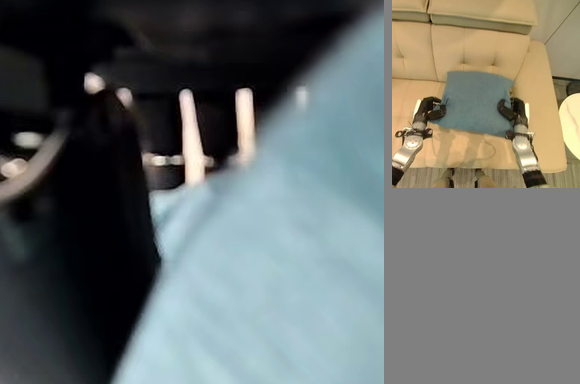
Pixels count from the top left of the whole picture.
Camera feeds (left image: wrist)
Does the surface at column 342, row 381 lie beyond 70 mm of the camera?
no
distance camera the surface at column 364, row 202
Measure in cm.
4.3 cm
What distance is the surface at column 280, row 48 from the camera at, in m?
0.058 m
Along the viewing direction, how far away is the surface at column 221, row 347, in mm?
54 mm
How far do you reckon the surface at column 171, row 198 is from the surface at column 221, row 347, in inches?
2.9 in
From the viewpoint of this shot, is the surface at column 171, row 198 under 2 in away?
no
